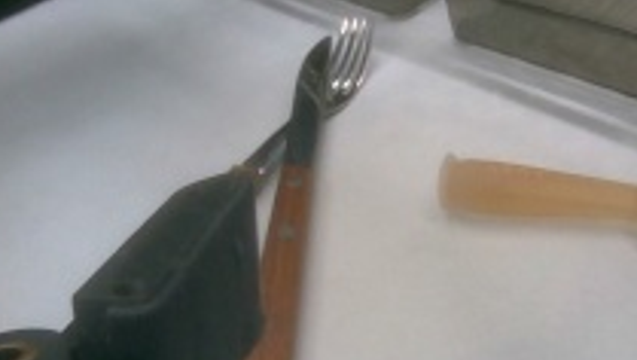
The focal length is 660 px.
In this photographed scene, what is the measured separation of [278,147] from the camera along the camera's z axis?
29.8 centimetres

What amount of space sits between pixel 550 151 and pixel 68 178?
23.0 centimetres

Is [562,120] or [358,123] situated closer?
[562,120]

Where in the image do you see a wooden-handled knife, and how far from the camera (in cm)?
(278, 266), 23.4 cm

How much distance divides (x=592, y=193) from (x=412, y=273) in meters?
0.066

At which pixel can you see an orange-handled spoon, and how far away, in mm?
[559, 196], 215 mm

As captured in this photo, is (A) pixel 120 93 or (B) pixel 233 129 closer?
(B) pixel 233 129

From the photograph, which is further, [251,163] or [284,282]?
[251,163]

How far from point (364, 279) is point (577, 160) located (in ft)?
0.301

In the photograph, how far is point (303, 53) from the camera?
363 millimetres

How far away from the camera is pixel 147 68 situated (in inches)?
15.86

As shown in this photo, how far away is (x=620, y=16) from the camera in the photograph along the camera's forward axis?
0.244 meters

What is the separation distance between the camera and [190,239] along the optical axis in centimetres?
8.1

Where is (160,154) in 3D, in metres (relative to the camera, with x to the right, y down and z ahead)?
(-0.075, -0.013, 0.332)

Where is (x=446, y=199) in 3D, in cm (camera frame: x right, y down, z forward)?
(4.6, 0.7, 23.5)

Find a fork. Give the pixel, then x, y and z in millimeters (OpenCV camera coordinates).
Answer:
(336, 59), at (10, -61, 338)

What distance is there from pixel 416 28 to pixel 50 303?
212 millimetres

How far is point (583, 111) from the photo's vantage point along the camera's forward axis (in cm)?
25.8

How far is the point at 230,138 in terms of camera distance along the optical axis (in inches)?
12.74

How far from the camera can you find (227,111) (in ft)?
1.126
